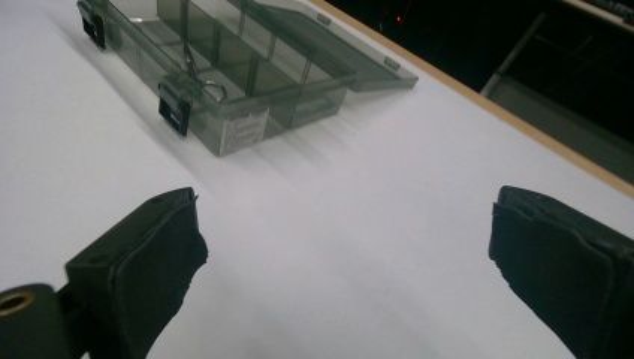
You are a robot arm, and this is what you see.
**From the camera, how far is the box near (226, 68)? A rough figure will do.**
11 inches.

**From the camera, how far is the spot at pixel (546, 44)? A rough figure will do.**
54 inches.

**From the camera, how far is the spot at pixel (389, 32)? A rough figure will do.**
76 inches.

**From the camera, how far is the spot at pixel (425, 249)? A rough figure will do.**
8 inches.

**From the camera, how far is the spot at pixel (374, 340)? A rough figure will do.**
6 inches.

